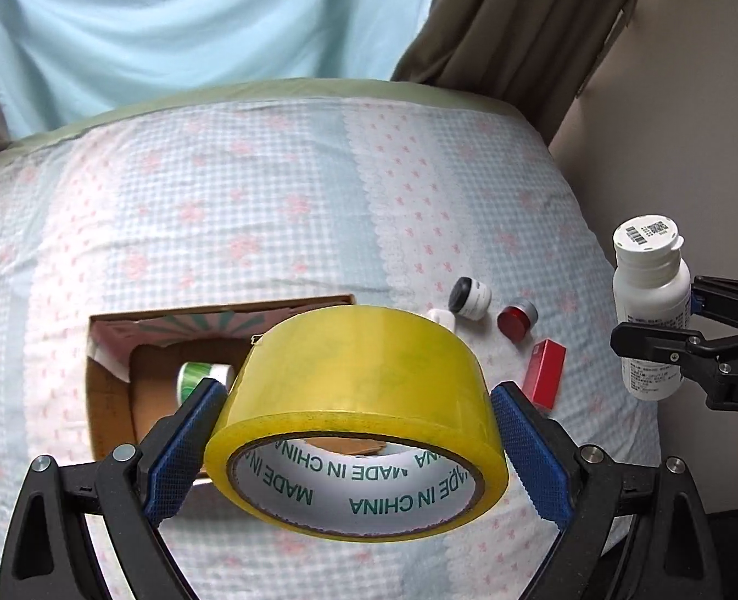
(1) If I'm looking through this camera, how far away is the open cardboard box located at column 109, row 388, in mm? A rough figure will do.
Solution: 298 millimetres
(2) Can you tell me which is farther away, the yellow tape roll located at column 360, row 388 or the point at column 486, row 376?
Solution: the point at column 486, row 376
(3) Given 900 millimetres, is the bed located at column 277, row 201 nearer the camera than that? Reply YES or NO.
Solution: YES
